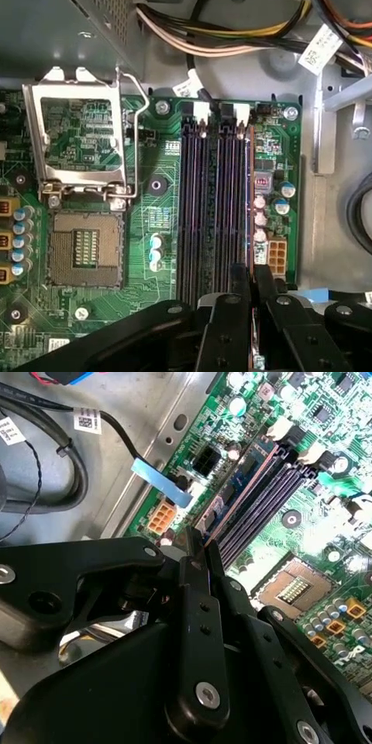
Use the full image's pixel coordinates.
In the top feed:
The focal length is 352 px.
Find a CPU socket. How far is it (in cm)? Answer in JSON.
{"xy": [84, 252], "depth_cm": 19.3}
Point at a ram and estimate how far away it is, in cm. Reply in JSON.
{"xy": [251, 207], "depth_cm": 19.0}
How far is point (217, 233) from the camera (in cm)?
19.1
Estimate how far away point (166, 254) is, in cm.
19.6
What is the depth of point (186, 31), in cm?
18.8
